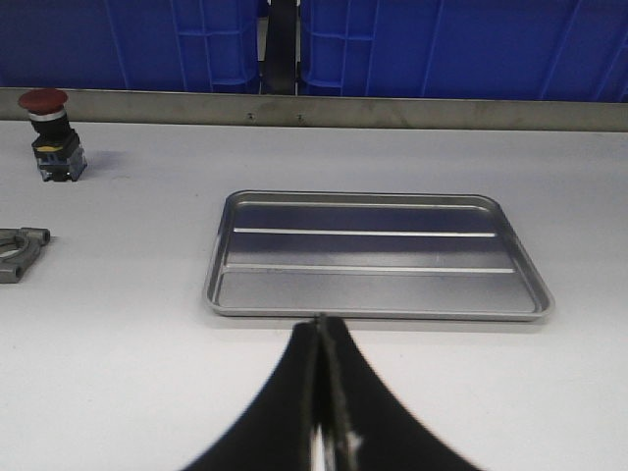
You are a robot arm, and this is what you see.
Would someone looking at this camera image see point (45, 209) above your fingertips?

yes

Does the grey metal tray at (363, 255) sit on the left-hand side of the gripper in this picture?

no

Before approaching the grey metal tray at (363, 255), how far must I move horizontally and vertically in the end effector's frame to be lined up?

0.036 metres right, 0.083 metres down

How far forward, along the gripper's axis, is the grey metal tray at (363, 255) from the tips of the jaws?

0.245 metres

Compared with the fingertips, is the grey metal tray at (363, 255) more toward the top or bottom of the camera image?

top

